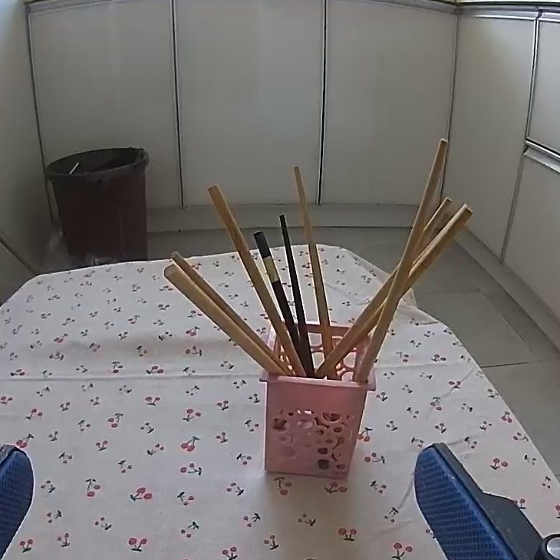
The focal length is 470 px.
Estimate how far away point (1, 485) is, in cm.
9.1
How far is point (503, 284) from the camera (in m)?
1.09
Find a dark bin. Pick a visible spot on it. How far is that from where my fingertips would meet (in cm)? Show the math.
Where the fingertips would meet: at (225, 443), depth ≈ 13.1 cm
Dark bin: at (100, 187), depth ≈ 102.2 cm
Ahead = object depth - fingertip depth = 102.2 - 13.1 = 89.1 cm
Right of the fingertips ≈ -28.4 cm
Down from the fingertips ≈ -33.6 cm
Distance = sqrt(ahead^2 + right^2 + down^2) = sqrt(89.1^2 + (-28.4)^2 + (-33.6)^2) = 99.4 cm
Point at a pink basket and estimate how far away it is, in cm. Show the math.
Pixel: (313, 420)
Edges: (266, 410), (364, 407)
Apparent size = sqrt((364 - 266)^2 + (410 - 407)^2) = 98 px
True size ≈ 6.8 cm
Depth = focal length * true size / apparent size = 470 * 6.8 / 98 = 32.6 cm
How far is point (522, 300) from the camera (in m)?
1.01
